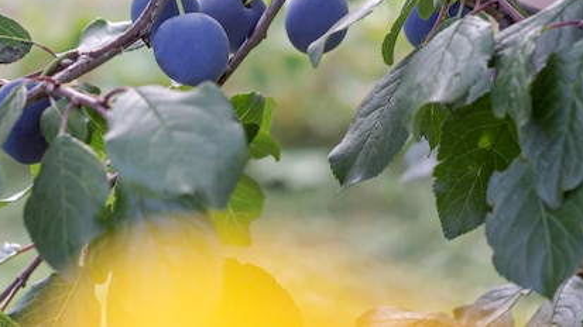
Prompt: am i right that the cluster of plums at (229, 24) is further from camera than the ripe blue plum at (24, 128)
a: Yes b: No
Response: a

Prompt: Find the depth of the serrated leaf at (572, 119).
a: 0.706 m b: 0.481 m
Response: b

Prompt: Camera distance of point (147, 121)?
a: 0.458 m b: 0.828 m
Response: a

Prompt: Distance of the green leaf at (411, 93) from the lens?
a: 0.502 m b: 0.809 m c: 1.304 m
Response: a

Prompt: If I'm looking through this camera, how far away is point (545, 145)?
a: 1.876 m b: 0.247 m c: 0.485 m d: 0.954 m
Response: c

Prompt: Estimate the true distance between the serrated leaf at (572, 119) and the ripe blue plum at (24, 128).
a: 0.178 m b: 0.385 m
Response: a

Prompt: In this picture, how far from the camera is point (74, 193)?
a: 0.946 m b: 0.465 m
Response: b

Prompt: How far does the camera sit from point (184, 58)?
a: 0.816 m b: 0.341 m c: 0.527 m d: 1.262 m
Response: c

